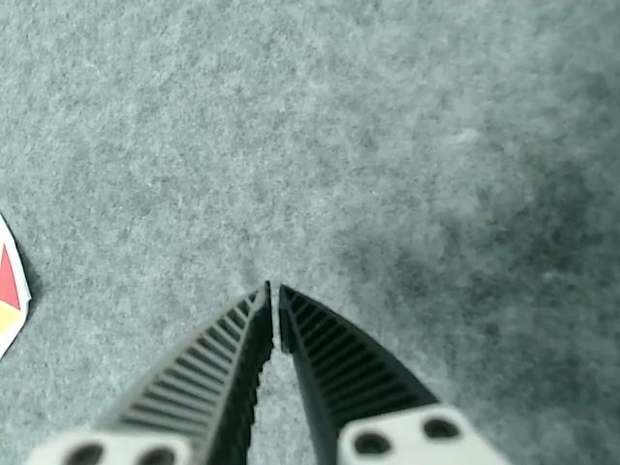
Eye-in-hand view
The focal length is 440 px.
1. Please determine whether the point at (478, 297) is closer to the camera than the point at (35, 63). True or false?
True.
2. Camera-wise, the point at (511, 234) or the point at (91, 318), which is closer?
point at (511, 234)
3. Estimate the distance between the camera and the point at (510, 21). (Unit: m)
0.119
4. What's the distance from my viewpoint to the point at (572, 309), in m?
0.112
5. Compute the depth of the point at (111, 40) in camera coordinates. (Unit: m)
0.207
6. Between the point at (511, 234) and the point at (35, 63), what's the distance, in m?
0.250
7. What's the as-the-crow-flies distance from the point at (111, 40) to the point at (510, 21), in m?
0.173
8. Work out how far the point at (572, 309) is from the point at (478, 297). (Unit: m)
0.022
